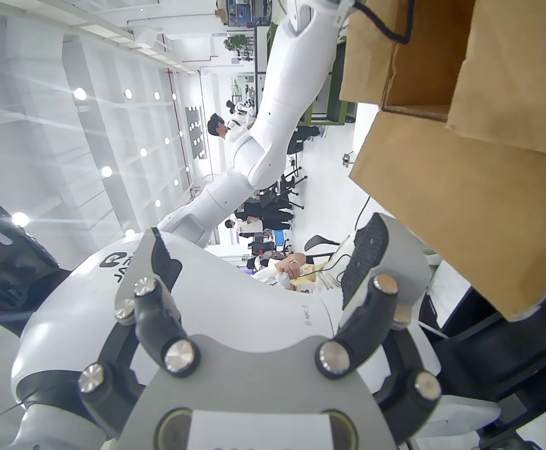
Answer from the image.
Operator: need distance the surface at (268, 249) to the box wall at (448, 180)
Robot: 15.1ft
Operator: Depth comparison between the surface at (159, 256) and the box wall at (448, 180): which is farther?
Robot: The box wall at (448, 180)
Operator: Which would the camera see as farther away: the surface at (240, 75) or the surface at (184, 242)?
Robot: The surface at (240, 75)
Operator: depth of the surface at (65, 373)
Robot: 0.6ft
